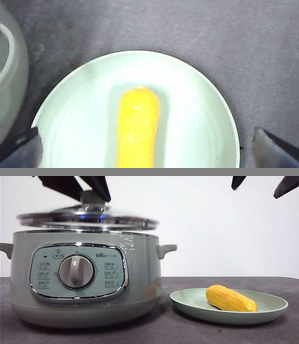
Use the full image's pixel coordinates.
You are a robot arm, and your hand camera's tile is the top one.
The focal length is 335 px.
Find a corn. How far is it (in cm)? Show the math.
Location: (135, 154)
Edges: (116, 162), (154, 165)
Span in pixels = √((154 - 116)² + (165 - 162)²) = 38 px
Real span ≈ 3.4 cm
Depth = focal length × real span / span in pixels = 335 × 3.4 / 38 = 30.0 cm
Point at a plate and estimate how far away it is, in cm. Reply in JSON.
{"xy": [201, 116], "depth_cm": 34.0}
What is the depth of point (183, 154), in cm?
33.0
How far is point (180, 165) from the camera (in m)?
0.326
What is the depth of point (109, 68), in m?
0.358
